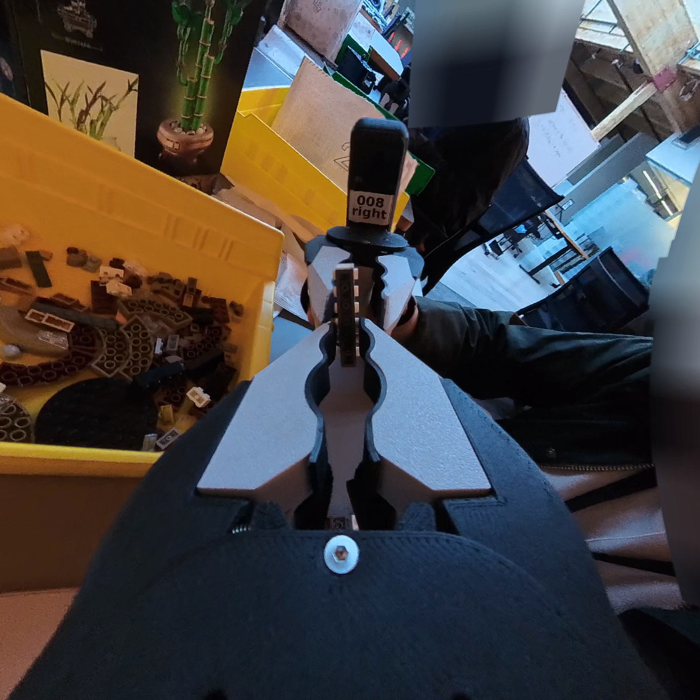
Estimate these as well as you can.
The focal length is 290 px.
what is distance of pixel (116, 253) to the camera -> Its depth is about 26.6 cm.
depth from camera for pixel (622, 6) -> Close to 401.3 cm.
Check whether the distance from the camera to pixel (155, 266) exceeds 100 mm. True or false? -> True
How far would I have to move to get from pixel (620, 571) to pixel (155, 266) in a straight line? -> About 54.9 cm, straight-line.
